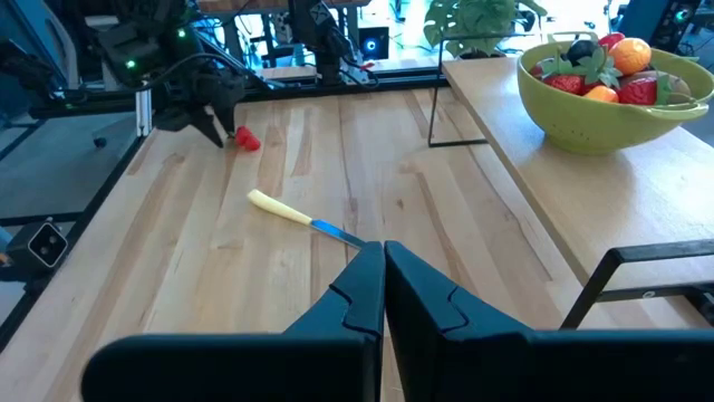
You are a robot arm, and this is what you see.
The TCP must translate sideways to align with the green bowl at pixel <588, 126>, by 17.6 cm right.
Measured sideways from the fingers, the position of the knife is 13.7 cm left.
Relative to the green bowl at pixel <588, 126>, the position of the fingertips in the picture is lower.
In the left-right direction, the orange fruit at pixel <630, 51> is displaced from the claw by 21.2 cm right.
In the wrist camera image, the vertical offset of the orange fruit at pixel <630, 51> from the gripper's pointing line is 6.6 cm up.
